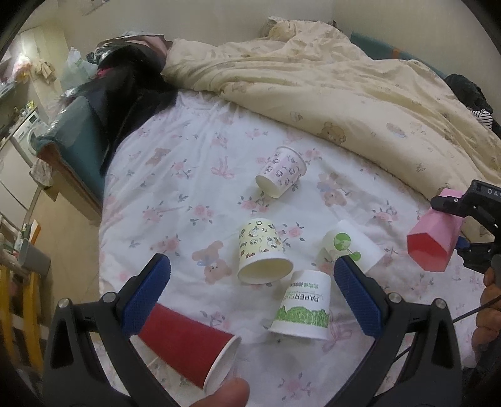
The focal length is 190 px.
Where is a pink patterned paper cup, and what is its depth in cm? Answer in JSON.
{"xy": [282, 172], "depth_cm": 30.3}
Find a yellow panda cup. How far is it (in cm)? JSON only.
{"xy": [261, 254], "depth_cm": 21.0}
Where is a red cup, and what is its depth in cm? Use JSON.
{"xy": [188, 347], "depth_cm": 14.3}
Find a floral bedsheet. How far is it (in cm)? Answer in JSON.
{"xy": [188, 188], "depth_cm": 34.9}
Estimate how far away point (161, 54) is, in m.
0.699
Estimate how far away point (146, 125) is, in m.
0.485
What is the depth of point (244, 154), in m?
0.399
